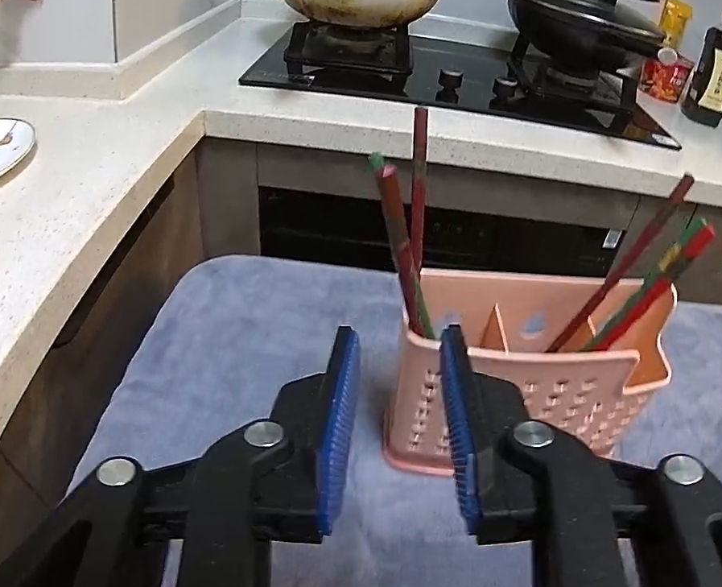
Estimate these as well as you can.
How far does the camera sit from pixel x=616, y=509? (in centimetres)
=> 6.6 cm
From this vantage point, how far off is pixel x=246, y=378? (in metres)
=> 0.402 m
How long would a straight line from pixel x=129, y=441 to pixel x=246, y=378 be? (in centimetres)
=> 11.3 cm
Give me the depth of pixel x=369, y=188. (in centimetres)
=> 70.3 cm
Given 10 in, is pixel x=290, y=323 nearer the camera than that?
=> no
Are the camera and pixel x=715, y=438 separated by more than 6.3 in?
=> yes
